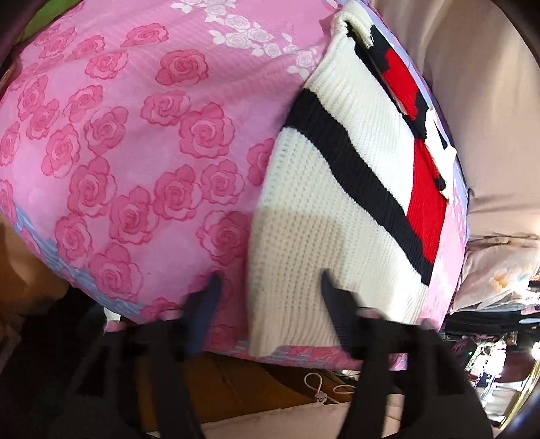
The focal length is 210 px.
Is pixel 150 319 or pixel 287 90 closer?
pixel 150 319

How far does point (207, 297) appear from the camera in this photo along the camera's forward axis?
92mm

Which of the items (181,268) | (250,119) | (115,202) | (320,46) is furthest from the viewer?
(320,46)

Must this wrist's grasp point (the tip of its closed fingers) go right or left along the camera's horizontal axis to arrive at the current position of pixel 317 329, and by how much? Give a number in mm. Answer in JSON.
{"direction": "right", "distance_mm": 45}

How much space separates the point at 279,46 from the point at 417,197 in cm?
30.0

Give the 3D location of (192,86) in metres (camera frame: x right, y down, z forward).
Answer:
(-0.053, -0.093, 0.116)

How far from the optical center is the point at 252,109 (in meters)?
0.139

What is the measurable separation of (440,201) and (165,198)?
525 mm

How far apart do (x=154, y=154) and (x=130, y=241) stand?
0.176 ft

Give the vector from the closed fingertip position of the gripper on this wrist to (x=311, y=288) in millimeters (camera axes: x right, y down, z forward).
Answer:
(35, 22, 33)

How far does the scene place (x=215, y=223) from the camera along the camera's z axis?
0.420ft

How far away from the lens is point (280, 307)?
0.485 feet

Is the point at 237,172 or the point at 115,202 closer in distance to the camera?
the point at 115,202

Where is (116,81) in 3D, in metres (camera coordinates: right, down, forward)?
(-0.105, -0.095, 0.088)

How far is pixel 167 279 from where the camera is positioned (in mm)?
112

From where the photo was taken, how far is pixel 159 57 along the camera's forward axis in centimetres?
10.1

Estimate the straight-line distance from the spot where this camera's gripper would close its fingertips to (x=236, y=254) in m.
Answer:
0.025

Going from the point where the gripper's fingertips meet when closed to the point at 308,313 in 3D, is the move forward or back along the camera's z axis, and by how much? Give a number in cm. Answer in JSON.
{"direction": "forward", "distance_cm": 3.1}

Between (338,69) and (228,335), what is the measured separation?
0.291 m

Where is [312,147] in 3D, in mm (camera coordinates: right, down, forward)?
(36, -60, 162)

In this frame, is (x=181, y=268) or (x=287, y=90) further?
(x=287, y=90)

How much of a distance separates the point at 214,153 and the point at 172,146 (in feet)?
0.091

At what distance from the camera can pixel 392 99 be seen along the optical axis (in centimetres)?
25.3

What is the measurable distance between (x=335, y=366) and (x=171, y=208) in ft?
0.806

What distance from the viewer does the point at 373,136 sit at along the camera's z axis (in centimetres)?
21.2

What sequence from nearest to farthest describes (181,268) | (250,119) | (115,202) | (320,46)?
(115,202), (181,268), (250,119), (320,46)

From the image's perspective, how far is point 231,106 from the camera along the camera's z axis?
131mm
